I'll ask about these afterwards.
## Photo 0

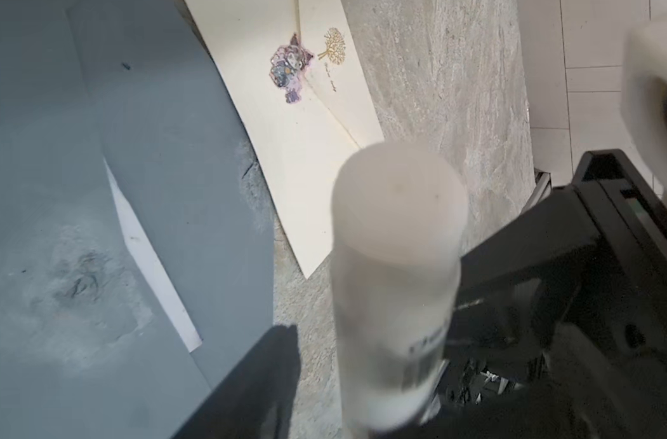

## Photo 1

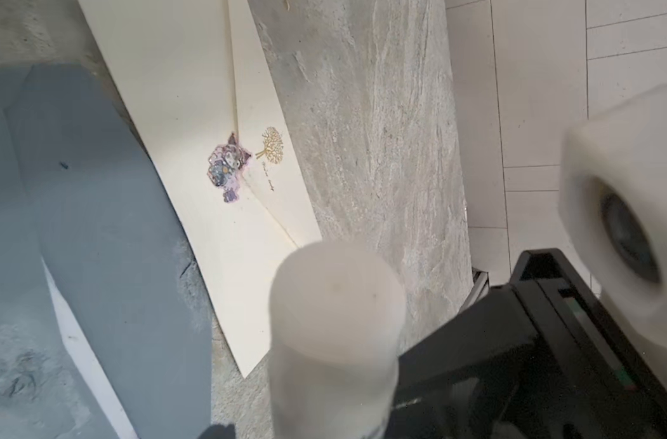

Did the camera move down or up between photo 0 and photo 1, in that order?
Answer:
up
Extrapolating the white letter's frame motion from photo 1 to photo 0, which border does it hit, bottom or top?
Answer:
top
